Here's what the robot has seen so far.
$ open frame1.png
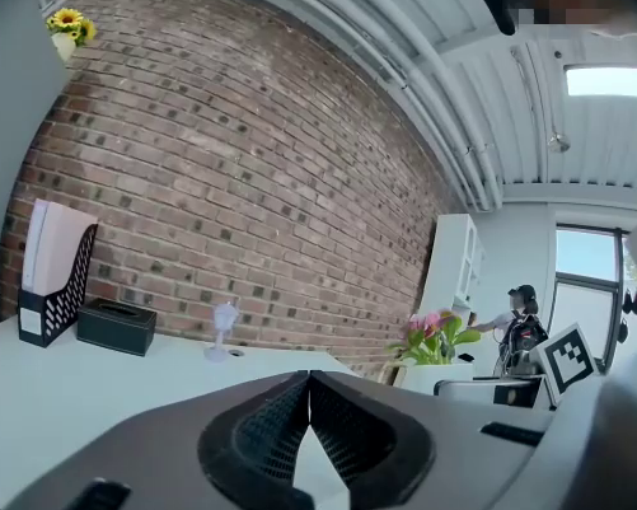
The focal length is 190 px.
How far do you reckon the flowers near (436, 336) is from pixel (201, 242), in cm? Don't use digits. seventy centimetres
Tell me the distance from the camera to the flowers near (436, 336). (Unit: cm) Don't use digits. twenty-one centimetres
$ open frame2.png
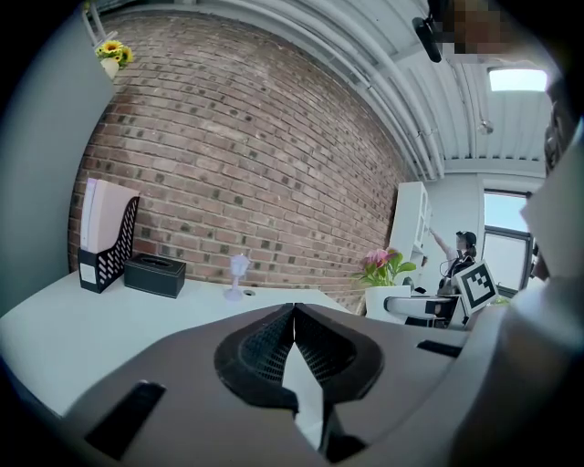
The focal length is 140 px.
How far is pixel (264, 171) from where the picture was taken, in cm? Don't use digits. sixty-four centimetres
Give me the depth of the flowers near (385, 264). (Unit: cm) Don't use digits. twenty-one centimetres
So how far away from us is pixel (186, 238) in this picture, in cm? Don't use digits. fifty-one centimetres
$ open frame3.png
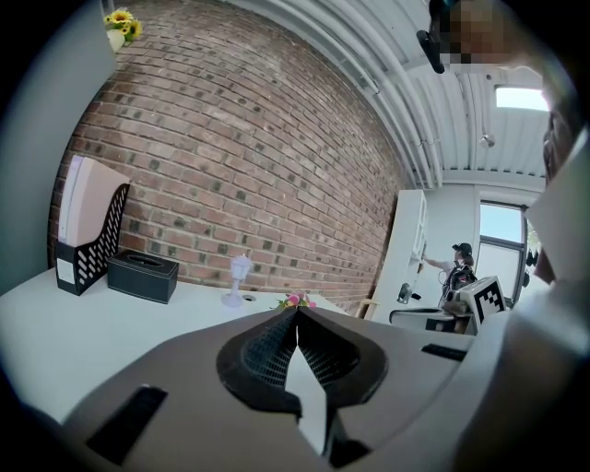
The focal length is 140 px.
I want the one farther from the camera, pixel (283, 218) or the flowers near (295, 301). pixel (283, 218)
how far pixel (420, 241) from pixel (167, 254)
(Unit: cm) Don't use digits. two hundred eight centimetres
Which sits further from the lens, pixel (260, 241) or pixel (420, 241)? pixel (420, 241)
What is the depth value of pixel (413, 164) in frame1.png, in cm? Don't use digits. one hundred thirty-eight centimetres
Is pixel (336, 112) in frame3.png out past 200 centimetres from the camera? no
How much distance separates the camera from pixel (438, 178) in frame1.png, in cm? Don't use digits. one hundred sixty-six centimetres
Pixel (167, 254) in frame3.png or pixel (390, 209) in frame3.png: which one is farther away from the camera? pixel (390, 209) in frame3.png
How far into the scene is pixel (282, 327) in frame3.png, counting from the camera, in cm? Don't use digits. eight centimetres
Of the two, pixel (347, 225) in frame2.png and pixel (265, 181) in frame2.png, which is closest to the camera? pixel (265, 181) in frame2.png
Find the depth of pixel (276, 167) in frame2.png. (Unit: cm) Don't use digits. sixty-seven centimetres
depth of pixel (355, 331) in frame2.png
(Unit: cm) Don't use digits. six centimetres
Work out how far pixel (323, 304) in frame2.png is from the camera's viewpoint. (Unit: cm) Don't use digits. sixty-eight centimetres
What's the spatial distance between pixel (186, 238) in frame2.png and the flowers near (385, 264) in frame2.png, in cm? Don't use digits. seventy centimetres
